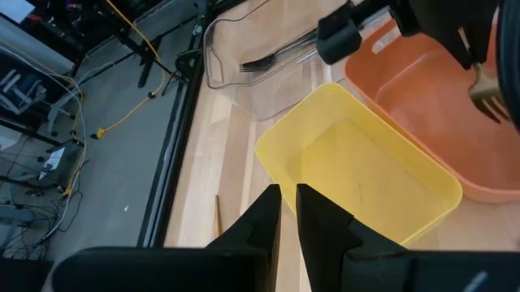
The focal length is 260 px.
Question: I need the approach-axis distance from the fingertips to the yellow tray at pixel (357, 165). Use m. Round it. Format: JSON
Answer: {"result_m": 0.20}

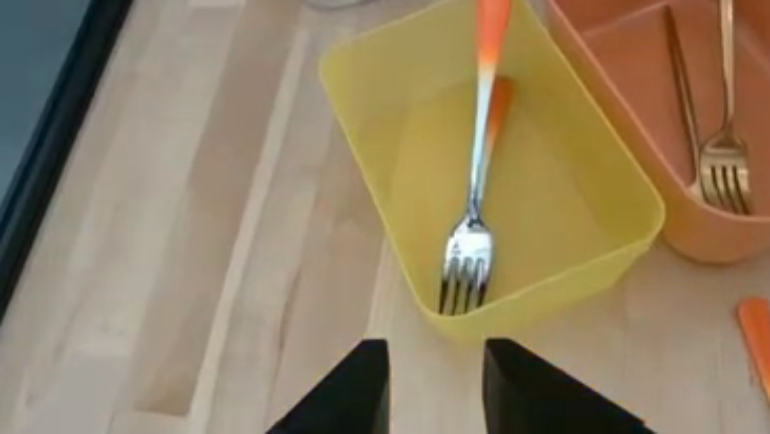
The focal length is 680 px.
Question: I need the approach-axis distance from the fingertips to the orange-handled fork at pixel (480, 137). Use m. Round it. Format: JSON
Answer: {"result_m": 0.29}

